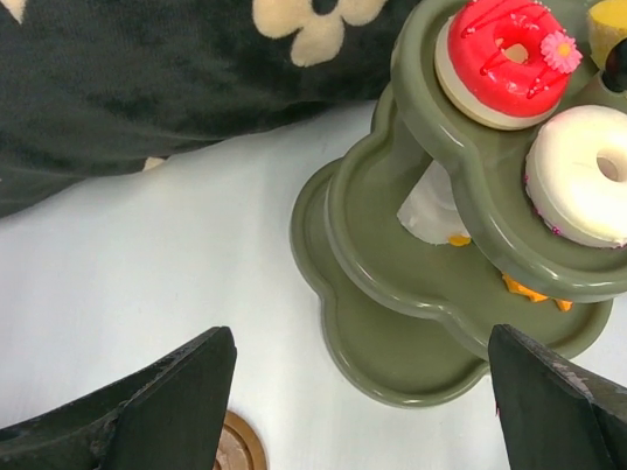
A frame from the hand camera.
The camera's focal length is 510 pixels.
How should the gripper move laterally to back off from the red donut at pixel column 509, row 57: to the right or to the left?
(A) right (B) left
(B) left
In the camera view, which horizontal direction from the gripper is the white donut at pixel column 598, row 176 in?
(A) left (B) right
(B) right
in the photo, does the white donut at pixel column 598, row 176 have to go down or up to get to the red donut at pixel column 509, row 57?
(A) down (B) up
(B) up
